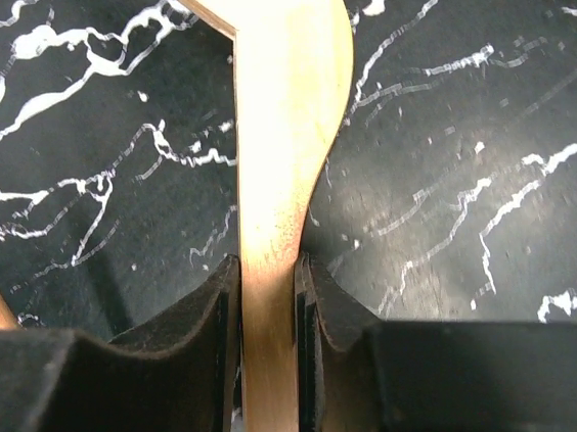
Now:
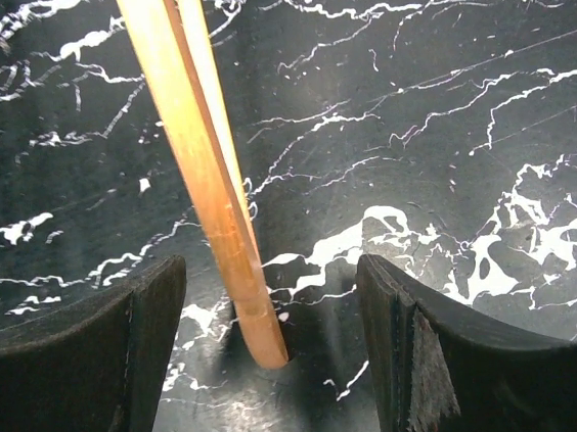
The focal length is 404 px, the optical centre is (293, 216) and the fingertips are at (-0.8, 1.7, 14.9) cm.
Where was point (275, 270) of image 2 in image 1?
out of view
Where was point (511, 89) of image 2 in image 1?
[496, 200]
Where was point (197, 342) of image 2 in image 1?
out of view
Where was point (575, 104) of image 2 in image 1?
out of view
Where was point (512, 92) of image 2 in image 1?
[499, 204]
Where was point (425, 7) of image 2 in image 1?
[351, 113]
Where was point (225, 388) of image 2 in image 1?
out of view
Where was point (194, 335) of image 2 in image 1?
out of view
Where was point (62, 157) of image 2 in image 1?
out of view
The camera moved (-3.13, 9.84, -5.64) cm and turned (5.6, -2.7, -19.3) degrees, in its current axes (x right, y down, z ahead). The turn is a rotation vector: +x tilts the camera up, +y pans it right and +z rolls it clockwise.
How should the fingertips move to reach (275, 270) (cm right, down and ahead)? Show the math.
In image 1: out of view, so can't triangulate
Depth ≈ 19.3 cm
Right of the camera = (x - centre x) · depth / focal length = (275 - 293) · 19.3 / 404 = -0.9 cm
Down from the camera = (y - centre y) · depth / focal length = (270 - 216) · 19.3 / 404 = 2.6 cm
Offset = (right, down, depth) - fingertips = (-0.9, 2.6, 19.3) - (-0.8, 1.7, 14.9) = (-0.1, 0.9, 4.4) cm
Is that point where the fingertips would close? no
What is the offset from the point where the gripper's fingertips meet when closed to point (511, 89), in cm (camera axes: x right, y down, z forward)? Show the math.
In image 1: (496, 200)
Lens distortion: small
With the camera's turn undone = (496, 200) rotated by (-5.6, 2.7, 19.3) degrees = (509, 313)
Parallax in y = 313 - 89 = 224 px
Pixels from centre = 313 - 216 = 97 px
Depth = (focal length · move down - pixels from centre · move ahead) / parallax = (404 · 9.84 - 97 · (-5.64)) / 224 = (3975.36 - (-547.08)) / 224 = 4522.44 / 224 = 20.2 cm
Right of the camera = (x - centre x) · depth / focal length = (511 - 293) · 20.2 / 404 = 10.9 cm
Down from the camera = (y - centre y) · depth / focal length = (89 - 216) · 20.2 / 404 = -6.4 cm
Offset = (right, down, depth) - fingertips = (10.9, -6.4, 20.2) - (-0.8, 1.7, 14.9) = (11.7, -8.1, 5.3) cm
Is that point where the fingertips would close? no
